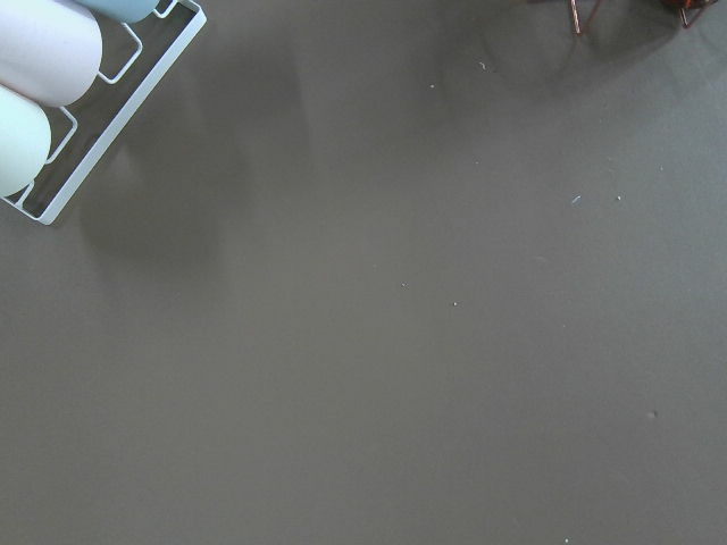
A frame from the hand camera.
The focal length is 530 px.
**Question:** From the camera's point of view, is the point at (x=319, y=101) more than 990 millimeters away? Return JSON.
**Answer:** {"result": false}

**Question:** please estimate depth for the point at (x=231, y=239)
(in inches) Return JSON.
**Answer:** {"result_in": 16.6}

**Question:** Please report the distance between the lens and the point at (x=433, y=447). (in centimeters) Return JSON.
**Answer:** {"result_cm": 38.0}

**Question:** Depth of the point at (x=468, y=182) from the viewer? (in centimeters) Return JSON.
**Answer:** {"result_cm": 42.0}

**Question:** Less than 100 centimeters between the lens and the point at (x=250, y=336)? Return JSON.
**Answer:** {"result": true}

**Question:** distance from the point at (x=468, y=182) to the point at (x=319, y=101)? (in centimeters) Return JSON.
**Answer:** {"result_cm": 14.1}

